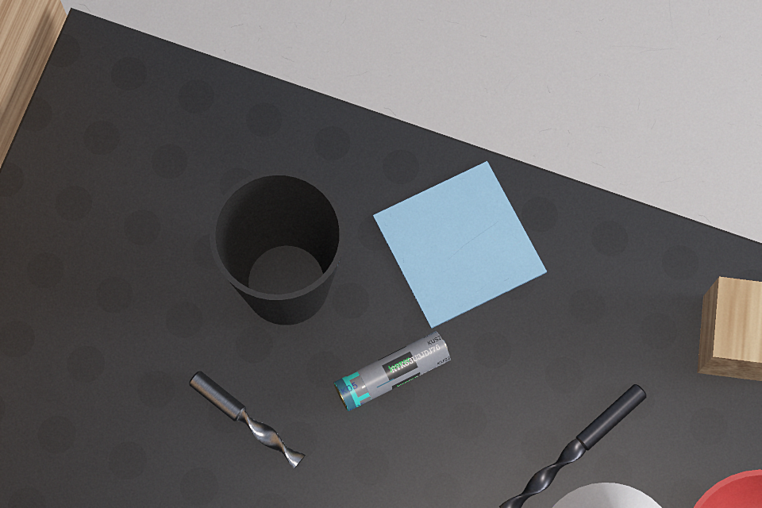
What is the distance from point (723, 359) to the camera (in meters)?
0.925

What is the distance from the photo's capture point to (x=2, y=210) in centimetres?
98.8

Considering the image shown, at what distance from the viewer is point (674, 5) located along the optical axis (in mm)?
1965

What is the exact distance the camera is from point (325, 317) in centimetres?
97.3

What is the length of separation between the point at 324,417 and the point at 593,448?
6.00 inches

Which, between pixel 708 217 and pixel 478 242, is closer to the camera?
pixel 478 242

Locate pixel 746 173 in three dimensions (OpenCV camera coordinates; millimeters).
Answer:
(412, -91, 1912)

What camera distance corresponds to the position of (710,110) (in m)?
1.931

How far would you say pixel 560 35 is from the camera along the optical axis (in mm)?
1954

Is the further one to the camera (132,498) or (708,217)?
(708,217)

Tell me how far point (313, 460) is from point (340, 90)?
3.374 feet

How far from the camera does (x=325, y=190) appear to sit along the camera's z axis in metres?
0.884

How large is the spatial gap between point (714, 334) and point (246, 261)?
0.864ft

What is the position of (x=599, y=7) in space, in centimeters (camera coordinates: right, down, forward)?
(25.3, -28.5, 196.3)

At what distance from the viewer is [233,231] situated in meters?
0.916

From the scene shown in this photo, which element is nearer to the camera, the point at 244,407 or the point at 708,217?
the point at 244,407

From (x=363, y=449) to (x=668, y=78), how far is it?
1090mm

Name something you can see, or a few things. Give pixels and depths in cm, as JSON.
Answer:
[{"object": "battery", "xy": [392, 371], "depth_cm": 94.6}]
